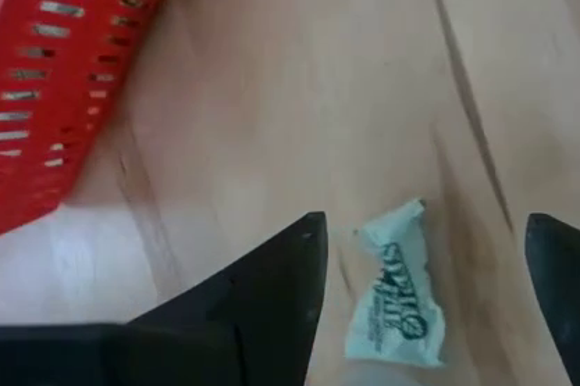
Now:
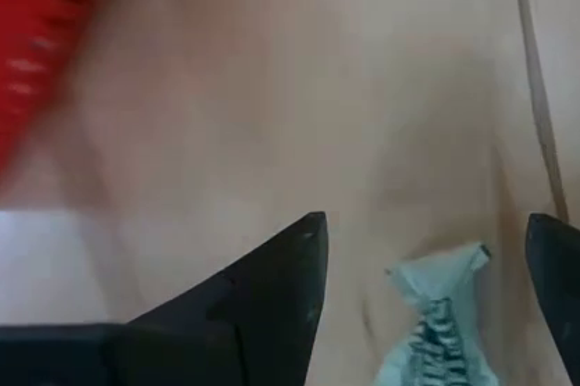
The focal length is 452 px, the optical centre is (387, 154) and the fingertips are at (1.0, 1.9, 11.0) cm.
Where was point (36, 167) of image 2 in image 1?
[102, 167]
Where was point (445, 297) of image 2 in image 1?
[393, 242]
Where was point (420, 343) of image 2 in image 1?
[381, 285]
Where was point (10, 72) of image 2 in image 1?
[84, 98]
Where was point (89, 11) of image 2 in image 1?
[134, 49]
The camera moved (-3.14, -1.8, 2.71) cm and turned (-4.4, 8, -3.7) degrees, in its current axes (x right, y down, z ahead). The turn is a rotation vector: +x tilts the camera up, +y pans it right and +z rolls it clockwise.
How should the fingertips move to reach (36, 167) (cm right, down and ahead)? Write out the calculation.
Same point in image 1: (102, 167)
Lens distortion: small
Without the rotation = (102, 167) rotated by (4.4, -8, 3.7) degrees = (5, 109)
Shift in y = 109 - 167 = -58 px
Pixels from centre = 109 - 154 = -45 px
Depth = (focal length * move down - pixels from centre * move ahead) / shift = (452 * (-1.8) - (-45) * 2.71) / (-58) = (-813.6 - (-121.95)) / (-58) = -691.65 / (-58) = 11.9 cm
Right of the camera ~ -9.4 cm
Down from the camera ~ 0.3 cm
Offset = (right, down, depth) - fingertips = (-9.4, 0.3, 11.9) - (1.0, 1.9, 11.0) = (-10.4, -1.6, 0.9) cm
Is that point where the fingertips would close? no
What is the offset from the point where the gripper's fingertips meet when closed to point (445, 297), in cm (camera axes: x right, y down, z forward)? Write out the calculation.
Same point in image 1: (393, 242)
Lens distortion: small
Without the rotation = (393, 242) rotated by (4.4, -8, 3.7) degrees = (325, 205)
Shift in x = 325 - 445 = -120 px
Pixels from centre = 325 - 387 = -62 px
Depth = (focal length * move right - pixels from centre * move ahead) / shift = (452 * (-3.14) - (-62) * 2.71) / (-120) = (-1419.28 - (-168.02)) / (-120) = -1251.26 / (-120) = 10.4 cm
Right of the camera = (x - centre x) * depth / focal length = (445 - 387) * 10.4 / 452 = 1.3 cm
Down from the camera = (y - centre y) * depth / focal length = (297 - 154) * 10.4 / 452 = 3.3 cm
Offset = (right, down, depth) - fingertips = (1.3, 3.3, 10.4) - (1.0, 1.9, 11.0) = (0.3, 1.4, -0.6) cm
Is that point where the fingertips would close? maybe
